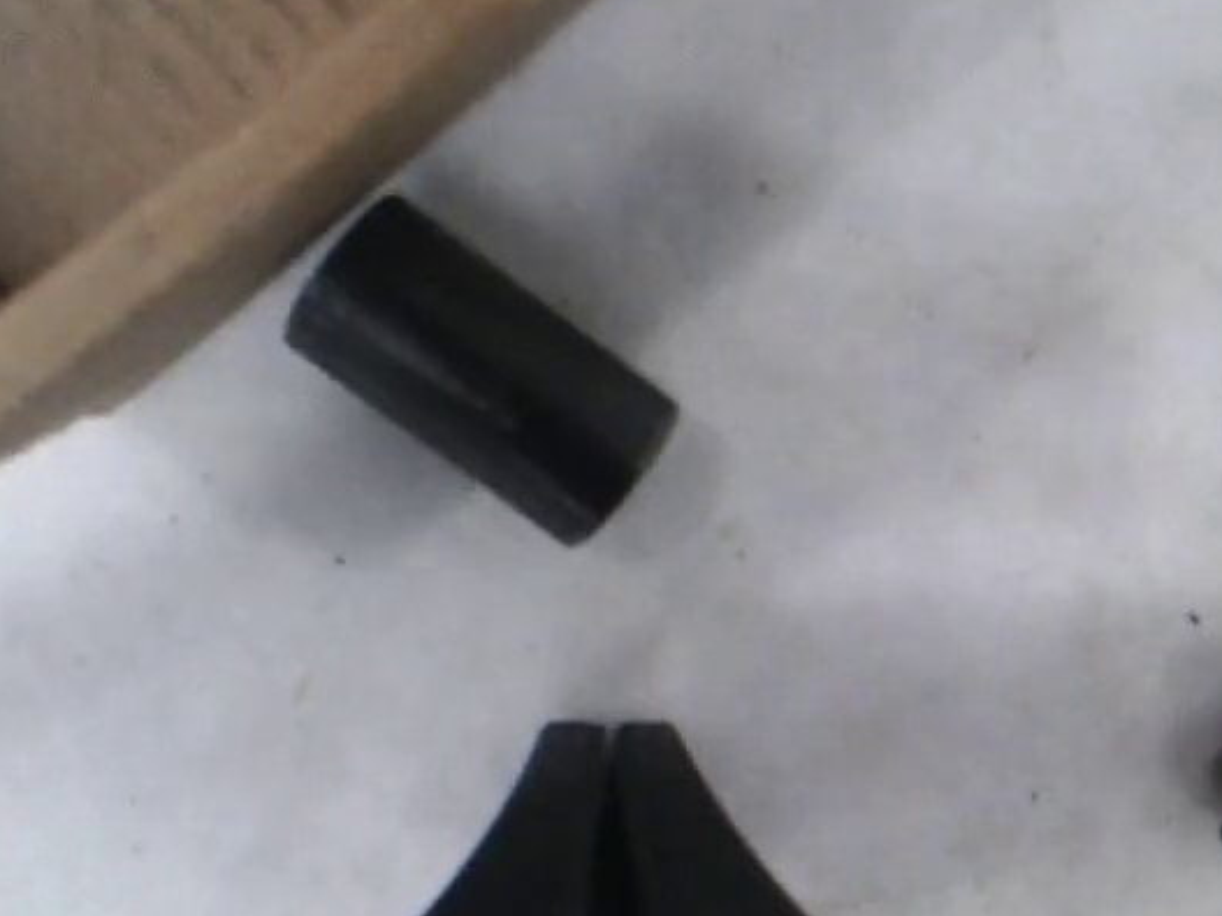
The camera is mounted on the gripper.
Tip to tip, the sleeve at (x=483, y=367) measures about 3.4 centimetres.
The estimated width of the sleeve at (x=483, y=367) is 1.7 centimetres.
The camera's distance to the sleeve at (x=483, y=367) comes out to 10.2 centimetres.
